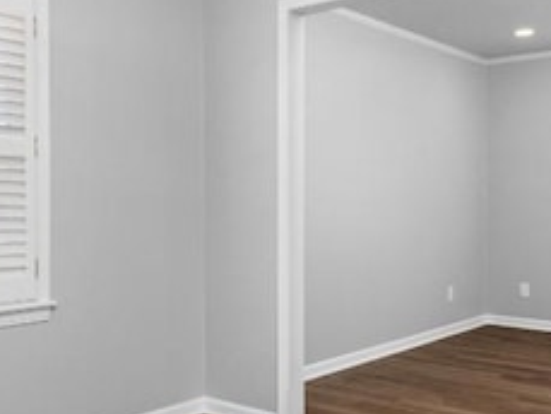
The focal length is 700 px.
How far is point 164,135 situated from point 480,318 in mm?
4483

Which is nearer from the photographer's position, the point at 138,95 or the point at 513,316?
the point at 138,95

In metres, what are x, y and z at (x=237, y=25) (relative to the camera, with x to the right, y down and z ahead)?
(-0.22, -1.04, 4.01)

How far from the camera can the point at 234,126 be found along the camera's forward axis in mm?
4019

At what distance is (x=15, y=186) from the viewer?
326 centimetres

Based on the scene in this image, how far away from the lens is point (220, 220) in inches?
161

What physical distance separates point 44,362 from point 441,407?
2.38 m

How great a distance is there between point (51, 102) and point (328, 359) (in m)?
2.85

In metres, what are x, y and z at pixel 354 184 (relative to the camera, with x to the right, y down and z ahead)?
(0.63, -0.18, 5.49)

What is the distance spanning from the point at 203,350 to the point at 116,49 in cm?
180

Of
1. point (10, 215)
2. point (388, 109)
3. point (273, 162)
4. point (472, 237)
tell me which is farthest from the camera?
point (472, 237)

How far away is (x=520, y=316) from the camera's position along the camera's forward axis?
706 centimetres

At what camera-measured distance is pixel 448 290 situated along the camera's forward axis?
6620 millimetres

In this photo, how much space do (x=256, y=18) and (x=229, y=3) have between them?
0.77 feet

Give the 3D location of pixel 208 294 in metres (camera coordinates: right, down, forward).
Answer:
(-0.40, 0.52, 4.18)

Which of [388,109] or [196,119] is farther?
[388,109]

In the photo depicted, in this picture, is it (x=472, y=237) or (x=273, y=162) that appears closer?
(x=273, y=162)

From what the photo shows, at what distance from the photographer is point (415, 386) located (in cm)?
482

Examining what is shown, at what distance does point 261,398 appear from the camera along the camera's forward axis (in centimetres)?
391

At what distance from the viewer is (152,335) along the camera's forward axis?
3.89 metres

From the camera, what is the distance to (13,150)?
325 centimetres

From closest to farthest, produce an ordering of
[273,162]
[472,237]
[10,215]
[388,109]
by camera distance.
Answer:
[10,215] < [273,162] < [388,109] < [472,237]

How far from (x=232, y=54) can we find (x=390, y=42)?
7.56ft
